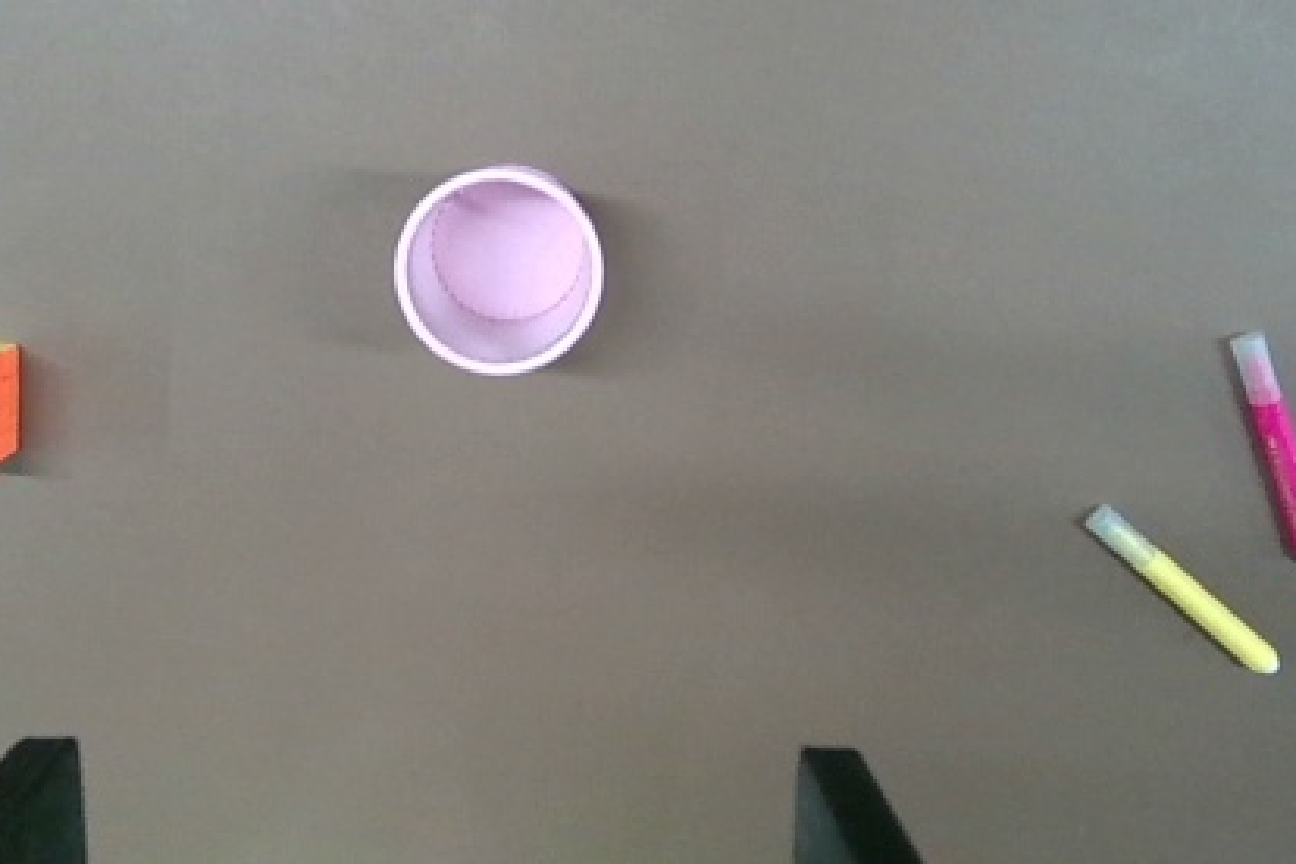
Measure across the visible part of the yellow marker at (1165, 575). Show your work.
Physical size ≈ 13.5 cm
Endpoints: (1092, 512), (1276, 672)
Size in the image = √((1276 − 1092)² + (672 − 512)²) = 244 px
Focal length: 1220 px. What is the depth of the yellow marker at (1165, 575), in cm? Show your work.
Depth = focal length × physical size / size in the image = 1220 × 13.5 / 244 = 67.5 cm
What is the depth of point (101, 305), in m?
0.636
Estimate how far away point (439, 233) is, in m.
0.615
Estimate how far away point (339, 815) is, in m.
0.696
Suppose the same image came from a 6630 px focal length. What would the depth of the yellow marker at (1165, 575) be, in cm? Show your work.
Depth = focal length × physical size / size in the image = 6630 × 13.5 / 244 = 366.8 cm
